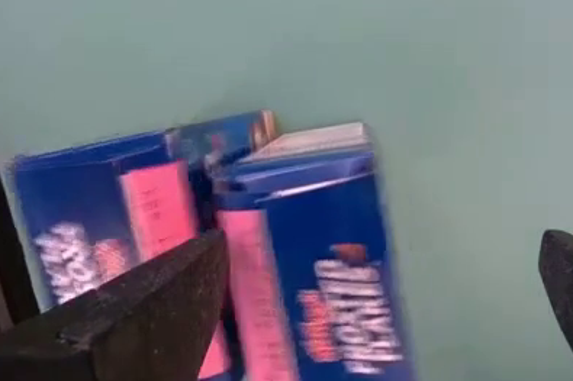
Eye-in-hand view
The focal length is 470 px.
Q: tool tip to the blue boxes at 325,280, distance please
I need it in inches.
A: 0.7 in
